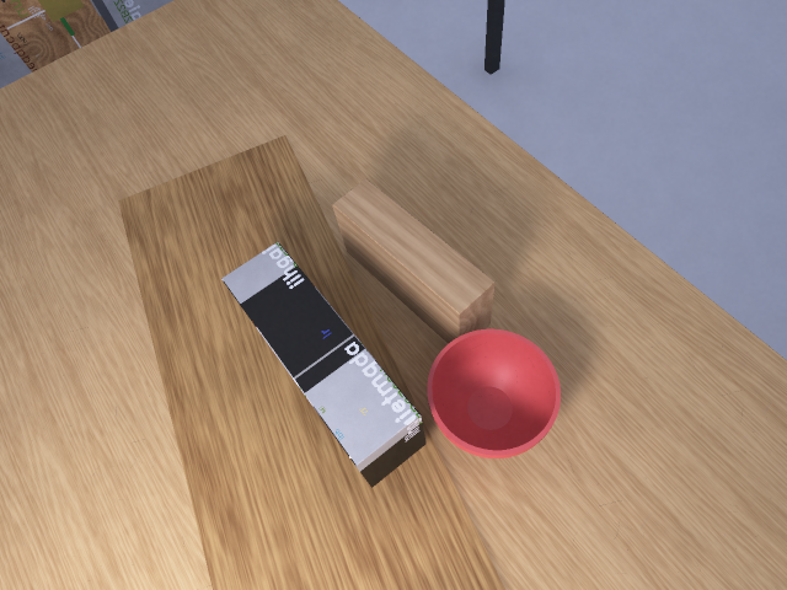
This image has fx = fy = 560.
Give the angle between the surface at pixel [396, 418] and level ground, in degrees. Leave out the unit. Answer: 0
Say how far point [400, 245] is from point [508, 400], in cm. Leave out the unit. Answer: 17.1
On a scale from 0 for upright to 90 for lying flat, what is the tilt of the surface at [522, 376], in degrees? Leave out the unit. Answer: 42
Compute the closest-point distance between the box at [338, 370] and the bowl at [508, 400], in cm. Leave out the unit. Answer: 1.2
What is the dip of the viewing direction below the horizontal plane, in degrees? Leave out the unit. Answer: 61
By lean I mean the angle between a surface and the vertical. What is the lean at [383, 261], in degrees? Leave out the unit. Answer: 0
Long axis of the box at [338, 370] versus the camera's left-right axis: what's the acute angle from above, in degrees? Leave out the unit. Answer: 53
